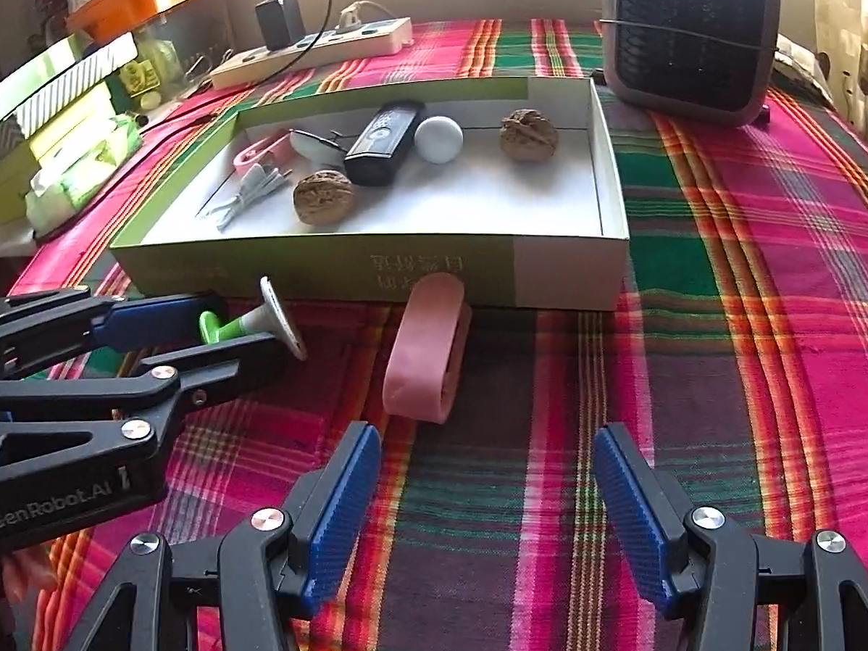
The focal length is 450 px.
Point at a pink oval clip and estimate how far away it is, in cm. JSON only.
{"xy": [429, 346], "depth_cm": 13.1}
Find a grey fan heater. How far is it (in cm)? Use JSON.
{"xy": [693, 28], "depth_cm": 20.7}
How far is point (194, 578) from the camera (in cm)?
5.8
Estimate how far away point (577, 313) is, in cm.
16.2
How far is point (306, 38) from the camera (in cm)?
43.1
